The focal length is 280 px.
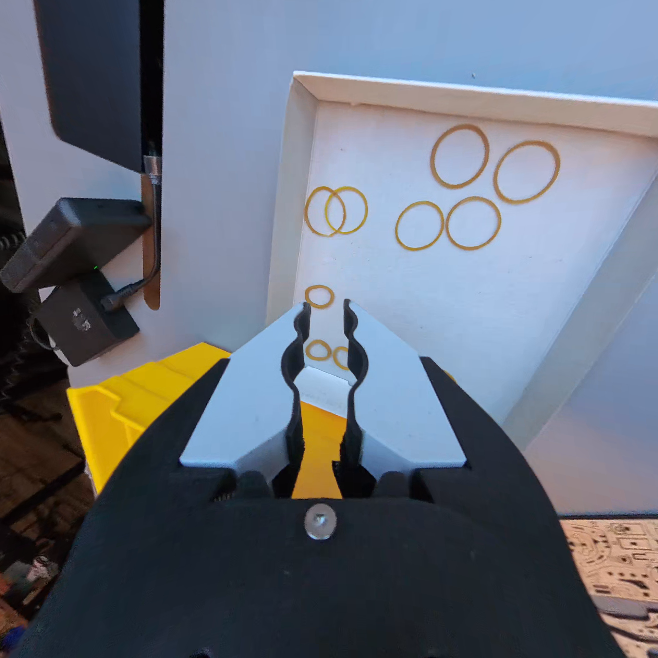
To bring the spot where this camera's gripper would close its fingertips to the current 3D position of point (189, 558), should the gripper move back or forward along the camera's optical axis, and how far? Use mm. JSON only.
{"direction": "back", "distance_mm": 107}

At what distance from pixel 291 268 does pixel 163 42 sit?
0.545 ft

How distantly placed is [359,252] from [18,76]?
312 millimetres

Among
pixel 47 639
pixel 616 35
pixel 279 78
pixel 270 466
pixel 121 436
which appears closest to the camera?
pixel 47 639

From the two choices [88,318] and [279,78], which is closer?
[279,78]

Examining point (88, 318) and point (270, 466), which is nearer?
point (270, 466)

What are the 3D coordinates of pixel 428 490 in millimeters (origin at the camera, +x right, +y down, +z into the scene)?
(21, 34, 58)

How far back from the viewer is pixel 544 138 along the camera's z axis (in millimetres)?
131

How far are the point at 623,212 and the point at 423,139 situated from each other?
0.335ft

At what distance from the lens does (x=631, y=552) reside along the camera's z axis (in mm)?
188

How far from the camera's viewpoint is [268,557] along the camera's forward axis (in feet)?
0.150

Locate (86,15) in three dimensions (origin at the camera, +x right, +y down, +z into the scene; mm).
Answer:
(-161, -209, 184)

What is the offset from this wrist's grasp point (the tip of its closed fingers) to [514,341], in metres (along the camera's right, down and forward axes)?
(0.115, 0.022, 0.017)

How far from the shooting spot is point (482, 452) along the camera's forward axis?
6.5 centimetres

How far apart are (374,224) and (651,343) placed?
0.163 m

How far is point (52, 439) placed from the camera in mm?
2403

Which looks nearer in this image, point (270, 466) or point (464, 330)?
point (270, 466)

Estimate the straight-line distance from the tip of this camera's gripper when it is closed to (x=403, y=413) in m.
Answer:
0.089

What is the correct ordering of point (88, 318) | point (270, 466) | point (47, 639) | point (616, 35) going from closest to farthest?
point (47, 639)
point (270, 466)
point (616, 35)
point (88, 318)

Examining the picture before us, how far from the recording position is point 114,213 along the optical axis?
20.0cm

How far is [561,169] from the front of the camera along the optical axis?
133 millimetres

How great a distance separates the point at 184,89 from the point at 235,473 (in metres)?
0.235

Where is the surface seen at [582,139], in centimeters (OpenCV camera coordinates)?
(11.6, -8.7, 12.7)

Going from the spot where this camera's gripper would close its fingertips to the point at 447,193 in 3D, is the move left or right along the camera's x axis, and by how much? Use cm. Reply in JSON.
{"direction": "right", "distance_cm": 6.6}

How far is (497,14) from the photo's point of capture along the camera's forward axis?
0.402ft

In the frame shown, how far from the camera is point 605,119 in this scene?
0.365ft

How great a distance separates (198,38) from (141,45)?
4.7 centimetres
